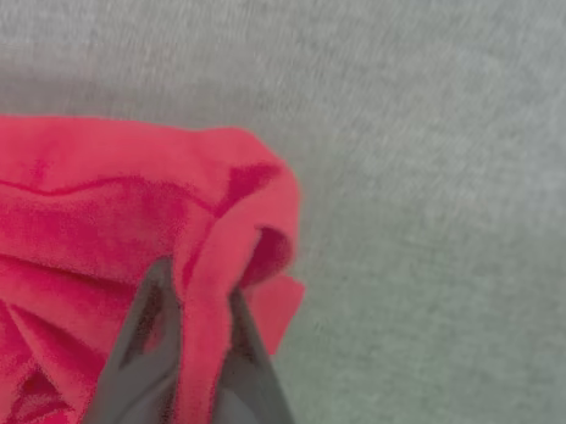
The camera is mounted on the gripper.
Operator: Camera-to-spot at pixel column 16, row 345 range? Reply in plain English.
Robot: Looks like 144 mm.
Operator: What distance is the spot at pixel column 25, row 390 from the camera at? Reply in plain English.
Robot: That's 146 mm.
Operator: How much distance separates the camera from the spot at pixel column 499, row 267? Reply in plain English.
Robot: 169 mm, roughly.
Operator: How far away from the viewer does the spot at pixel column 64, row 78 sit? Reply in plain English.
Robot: The spot at pixel column 64, row 78 sits about 160 mm away.
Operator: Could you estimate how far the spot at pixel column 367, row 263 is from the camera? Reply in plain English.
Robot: It's roughly 166 mm from the lens.
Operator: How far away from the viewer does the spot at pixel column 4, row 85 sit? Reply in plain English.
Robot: Its depth is about 158 mm.
